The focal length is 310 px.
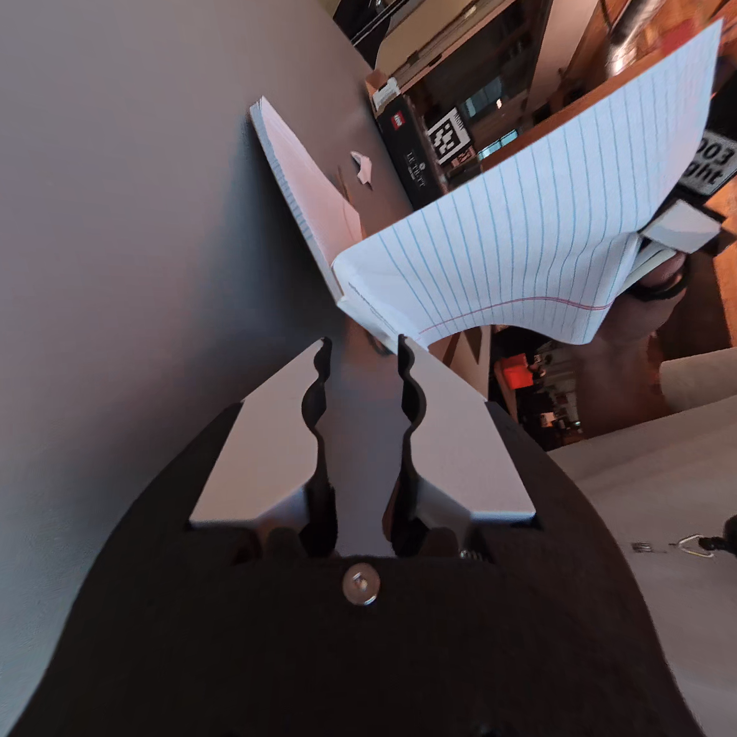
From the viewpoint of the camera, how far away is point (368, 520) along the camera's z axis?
0.660 feet

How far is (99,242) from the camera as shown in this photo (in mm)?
116

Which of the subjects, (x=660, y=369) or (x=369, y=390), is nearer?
(x=369, y=390)

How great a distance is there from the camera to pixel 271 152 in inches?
7.72

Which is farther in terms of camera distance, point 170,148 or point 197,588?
point 170,148

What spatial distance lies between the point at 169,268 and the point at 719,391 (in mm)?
481

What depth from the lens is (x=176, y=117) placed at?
166 mm

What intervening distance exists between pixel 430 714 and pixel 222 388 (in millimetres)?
131

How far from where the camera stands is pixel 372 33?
156.6 centimetres

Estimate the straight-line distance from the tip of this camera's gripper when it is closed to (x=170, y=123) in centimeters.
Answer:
15.4

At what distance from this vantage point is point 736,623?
187 millimetres

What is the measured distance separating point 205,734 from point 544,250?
0.583ft

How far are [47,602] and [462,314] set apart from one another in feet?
0.635

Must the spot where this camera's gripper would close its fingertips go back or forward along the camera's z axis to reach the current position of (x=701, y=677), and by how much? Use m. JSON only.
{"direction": "forward", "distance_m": 0.027}

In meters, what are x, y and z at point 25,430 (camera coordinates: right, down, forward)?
(-0.096, 0.017, 0.086)

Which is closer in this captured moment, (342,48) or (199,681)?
(199,681)

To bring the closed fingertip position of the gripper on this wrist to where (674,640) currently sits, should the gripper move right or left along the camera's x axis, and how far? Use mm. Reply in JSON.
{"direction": "right", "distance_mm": 193}

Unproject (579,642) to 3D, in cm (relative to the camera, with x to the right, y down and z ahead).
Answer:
(3.0, 3.9, 4.4)

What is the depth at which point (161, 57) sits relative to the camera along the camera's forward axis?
0.559ft

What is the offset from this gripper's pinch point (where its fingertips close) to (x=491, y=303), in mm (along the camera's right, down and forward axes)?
(69, -22, 20)

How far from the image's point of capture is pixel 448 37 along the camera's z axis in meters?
3.207

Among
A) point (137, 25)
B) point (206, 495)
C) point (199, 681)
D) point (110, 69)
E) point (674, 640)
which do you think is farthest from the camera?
point (674, 640)

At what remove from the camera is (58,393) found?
94 millimetres

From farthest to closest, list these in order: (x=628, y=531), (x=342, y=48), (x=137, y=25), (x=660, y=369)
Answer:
(x=342, y=48)
(x=660, y=369)
(x=628, y=531)
(x=137, y=25)

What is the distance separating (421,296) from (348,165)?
0.986 ft

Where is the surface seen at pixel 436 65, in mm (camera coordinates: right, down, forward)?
(744, -3326, 3394)

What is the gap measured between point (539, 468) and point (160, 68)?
0.259 meters
